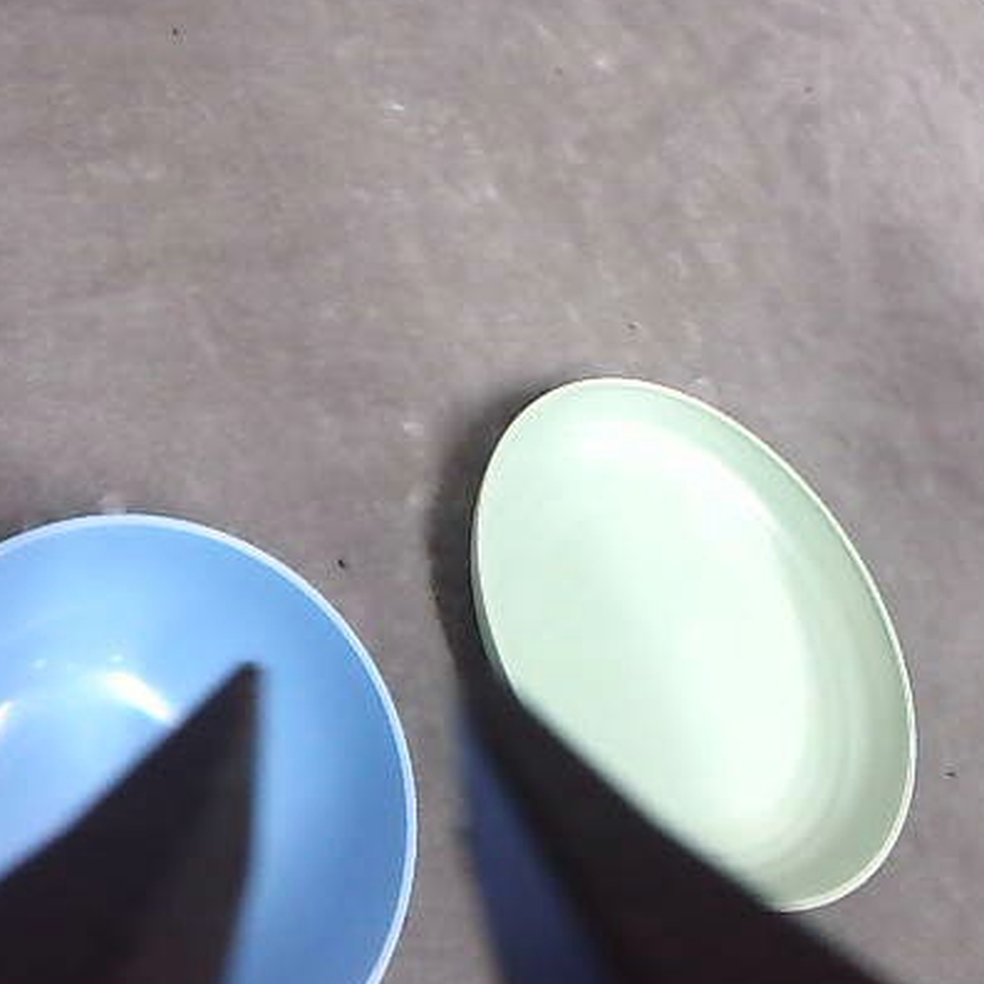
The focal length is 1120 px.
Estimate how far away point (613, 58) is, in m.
0.628
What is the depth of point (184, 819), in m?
0.087
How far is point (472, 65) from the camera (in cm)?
55.8
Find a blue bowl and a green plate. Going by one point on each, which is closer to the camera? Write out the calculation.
Blue bowl: pixel (65, 645), depth ≈ 30.5 cm
Green plate: pixel (677, 606), depth ≈ 43.2 cm
Depths: 30.5 < 43.2
Closer: blue bowl
